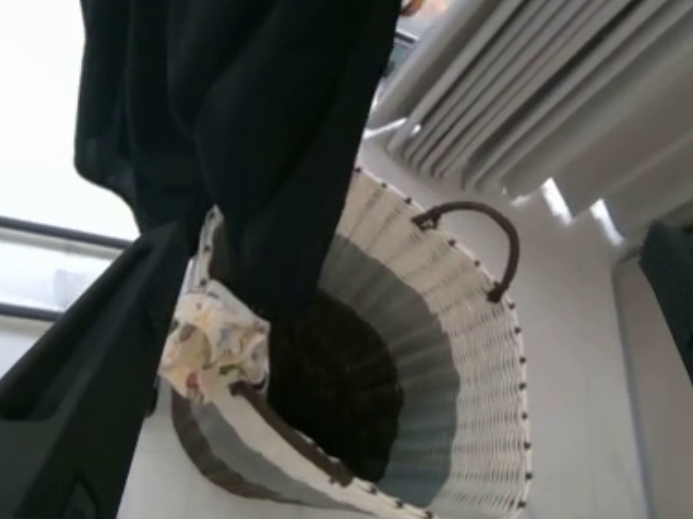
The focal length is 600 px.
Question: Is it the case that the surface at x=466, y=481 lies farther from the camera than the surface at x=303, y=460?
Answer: yep

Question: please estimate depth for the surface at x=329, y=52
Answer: 49.0 cm

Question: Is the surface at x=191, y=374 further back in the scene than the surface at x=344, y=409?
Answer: nope

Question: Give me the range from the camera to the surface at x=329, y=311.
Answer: 122.4 cm

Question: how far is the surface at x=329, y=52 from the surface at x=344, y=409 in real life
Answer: 84.1 cm

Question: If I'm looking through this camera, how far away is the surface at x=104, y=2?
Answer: 66.0 cm

